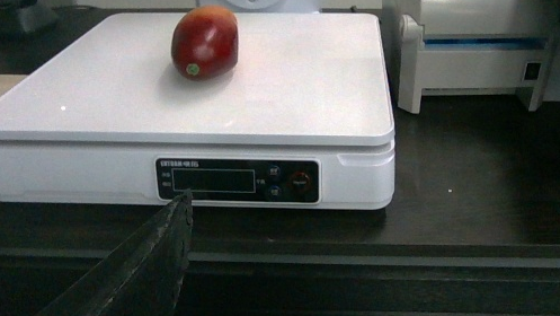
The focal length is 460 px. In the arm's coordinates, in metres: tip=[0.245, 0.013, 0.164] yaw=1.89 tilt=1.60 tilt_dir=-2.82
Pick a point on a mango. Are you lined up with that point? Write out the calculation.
Mango: at (204, 41)
Where the gripper would land if lowered vertically: below the image
Error right in the image ~ -0.125 m
Error up in the image ~ 0.298 m
Image right, in the arm's axes = (cos(yaw), sin(yaw)) = (cos(1.89), sin(1.89)) = (-0.314, 0.949)
Image up, in the arm's axes = (-sin(yaw), cos(yaw)) = (-0.949, -0.314)
Move = error right * image right + error up * image up = -0.125 * (-0.314, 0.949) + 0.298 * (-0.949, -0.314) = (-0.244, -0.212) m
Target = tip + move = (0.245, 0.013) + (-0.244, -0.212) = (0.001, -0.199) m
Length of the move = sqrt((-0.244)**2 + (-0.212)**2) = 0.323 m
Lined up (within 0.02 m)? 0.323 >= 0.02, so no
